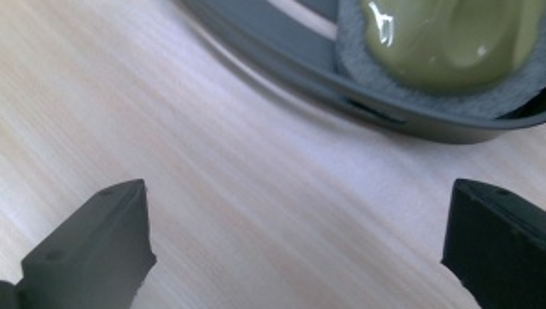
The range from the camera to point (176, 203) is 177 millimetres.
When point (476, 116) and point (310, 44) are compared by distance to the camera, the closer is point (476, 116).
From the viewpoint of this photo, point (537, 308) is 69 millimetres away.
